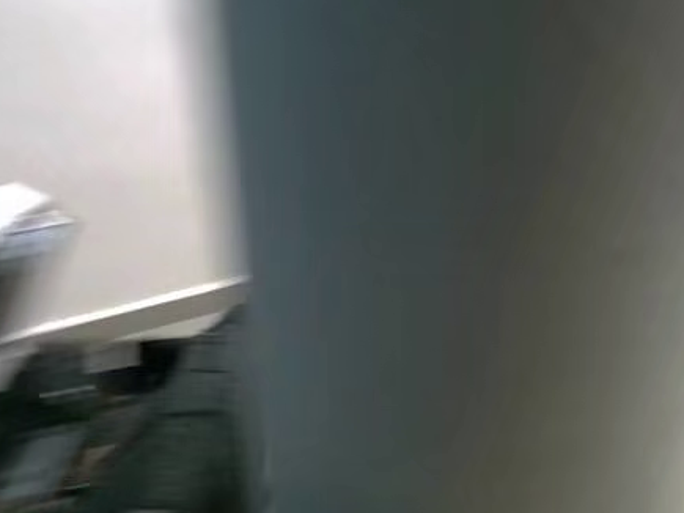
i need the depth for point (241, 70)
I need it in cm. Format: JSON -> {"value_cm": 5}
What's the camera's distance to point (323, 236) in cm? Format: JSON -> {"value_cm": 5}
Depth of point (513, 173) from the viewer in cm? Format: JSON -> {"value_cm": 5}
So how far is point (389, 367) from point (415, 107) in cm? Format: JSON -> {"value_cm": 2}
Camera distance of point (519, 460) in cm? Format: JSON -> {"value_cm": 6}
Quick one: depth of point (415, 107) in cm? Format: JSON -> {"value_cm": 5}
Quick check: how far is point (353, 203) from point (519, 460) in cm? Format: JSON -> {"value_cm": 3}
What is the distance between the camera and point (353, 203) in cm? Format: JSON -> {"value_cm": 5}
